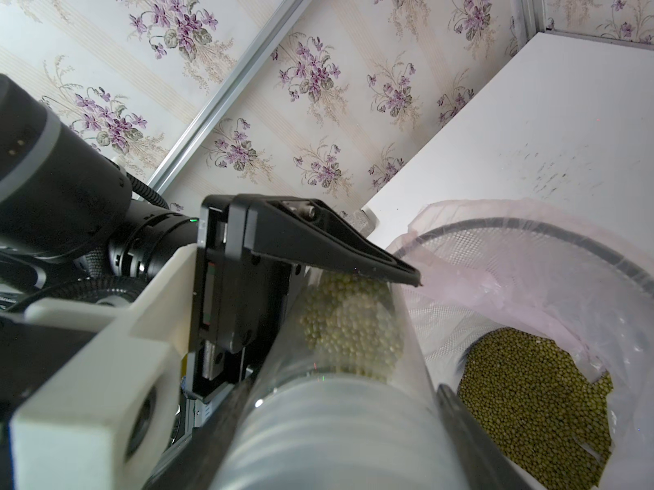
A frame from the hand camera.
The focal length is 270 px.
How long would a straight line from the spot at (551,373) to the spot at (639,42) be? Give it in cm.
Answer:
57.4
I'd like to know the distance between the spot at (458,88) and the spot at (470,331). Give it in cm.
Answer:
56.4
Tell me how far it is between the spot at (525,203) and the spot at (355,85). Give it in cm.
Answer:
49.4
